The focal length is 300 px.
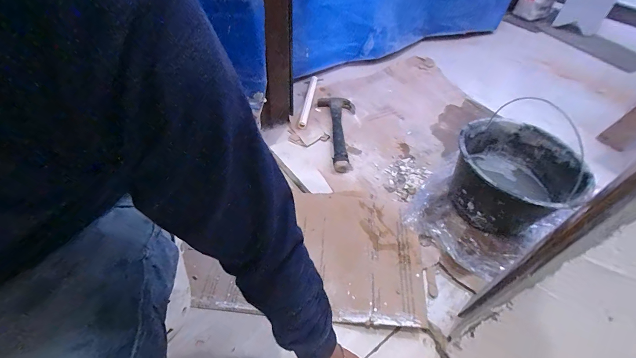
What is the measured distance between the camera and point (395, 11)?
1228 millimetres

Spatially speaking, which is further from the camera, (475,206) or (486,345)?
(475,206)

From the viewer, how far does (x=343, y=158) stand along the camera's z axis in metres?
0.808

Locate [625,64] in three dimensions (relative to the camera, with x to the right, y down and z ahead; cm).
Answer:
(146.7, -54.5, 143.8)

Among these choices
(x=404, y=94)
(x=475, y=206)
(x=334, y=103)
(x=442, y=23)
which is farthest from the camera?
(x=442, y=23)

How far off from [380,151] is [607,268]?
0.637 meters

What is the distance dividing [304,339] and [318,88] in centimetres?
90.3

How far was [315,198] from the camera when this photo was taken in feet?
2.476

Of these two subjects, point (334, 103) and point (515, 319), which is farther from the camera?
point (334, 103)

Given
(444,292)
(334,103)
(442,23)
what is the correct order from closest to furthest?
(444,292) < (334,103) < (442,23)

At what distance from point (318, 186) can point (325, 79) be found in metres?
0.528

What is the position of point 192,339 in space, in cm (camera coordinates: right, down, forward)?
(-22.9, 29.3, 55.0)

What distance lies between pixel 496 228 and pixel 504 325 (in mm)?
308

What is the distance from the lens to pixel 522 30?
5.648ft

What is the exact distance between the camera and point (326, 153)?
34.30 inches

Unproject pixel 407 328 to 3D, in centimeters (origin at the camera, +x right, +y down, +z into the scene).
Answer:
(17.4, 29.0, 58.5)

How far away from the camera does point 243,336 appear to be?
0.563 meters

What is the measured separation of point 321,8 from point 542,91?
3.265 feet

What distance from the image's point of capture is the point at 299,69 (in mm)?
1122

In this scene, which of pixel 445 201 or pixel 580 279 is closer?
pixel 580 279

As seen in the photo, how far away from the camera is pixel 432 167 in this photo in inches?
33.05

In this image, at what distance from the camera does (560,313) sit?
33.4 cm

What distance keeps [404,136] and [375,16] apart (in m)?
0.525
